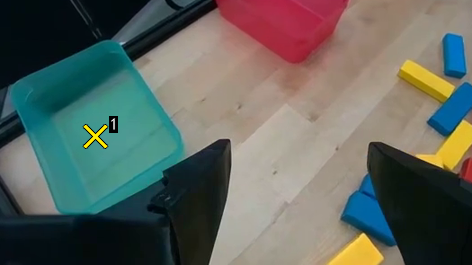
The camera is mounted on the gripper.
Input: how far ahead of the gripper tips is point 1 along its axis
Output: Approximately 23.2 centimeters.
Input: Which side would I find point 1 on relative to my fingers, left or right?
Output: I'm going with left.
